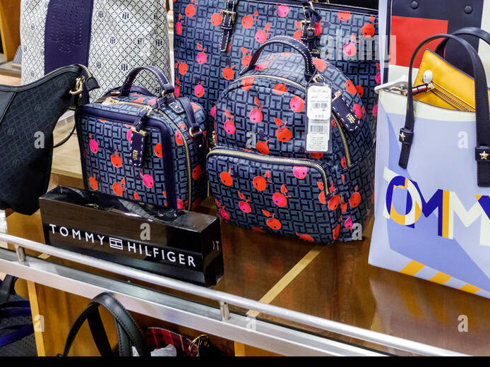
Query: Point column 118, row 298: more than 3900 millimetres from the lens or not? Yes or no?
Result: No
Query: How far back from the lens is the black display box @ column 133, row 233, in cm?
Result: About 213.6 centimetres.
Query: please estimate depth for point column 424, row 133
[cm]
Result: It's about 205.4 centimetres away.
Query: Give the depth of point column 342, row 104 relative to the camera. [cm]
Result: That's 214.6 centimetres.
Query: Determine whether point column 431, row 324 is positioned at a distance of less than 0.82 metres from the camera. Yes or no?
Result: No
